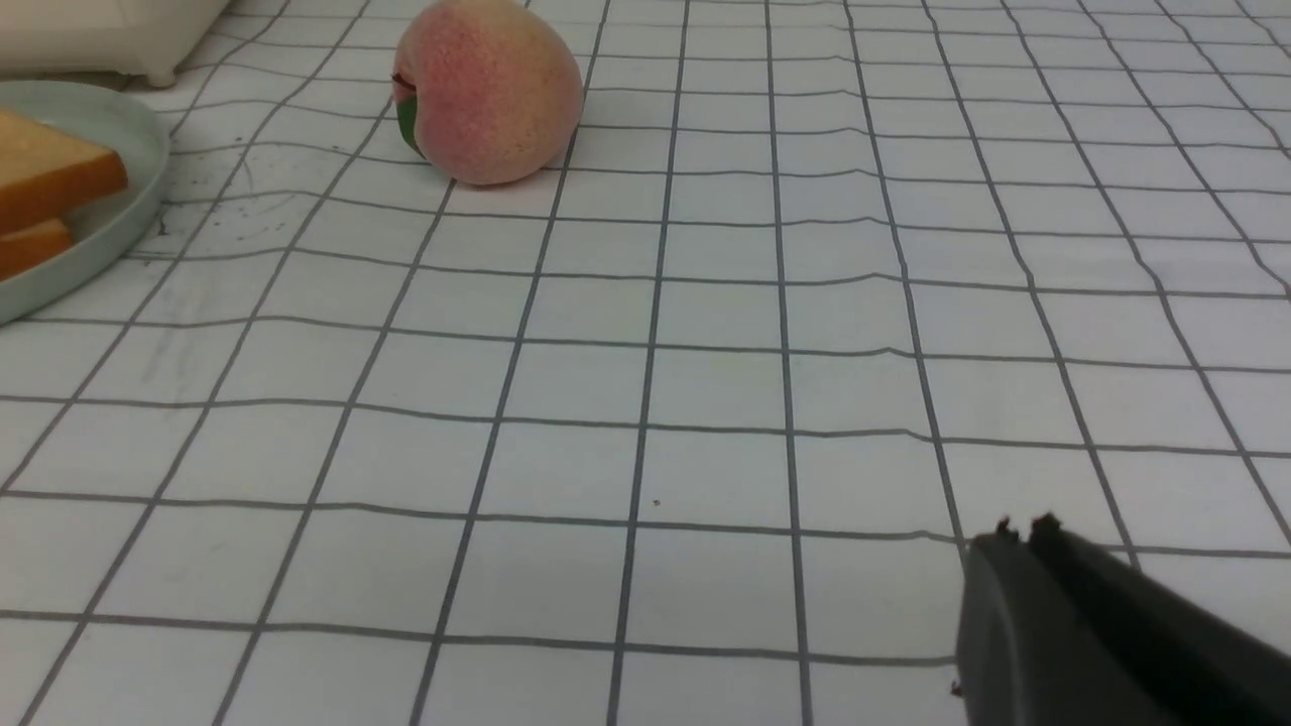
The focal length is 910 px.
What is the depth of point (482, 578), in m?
0.256
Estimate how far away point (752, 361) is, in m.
0.322
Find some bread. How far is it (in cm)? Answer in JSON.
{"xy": [61, 169], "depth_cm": 34.6}
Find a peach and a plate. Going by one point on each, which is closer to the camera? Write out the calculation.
Peach: at (486, 67), depth ≈ 35.8 cm
Plate: at (92, 112), depth ≈ 43.2 cm
Depths: 35.8 < 43.2
Closer to the camera: peach
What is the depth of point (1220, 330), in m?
0.333
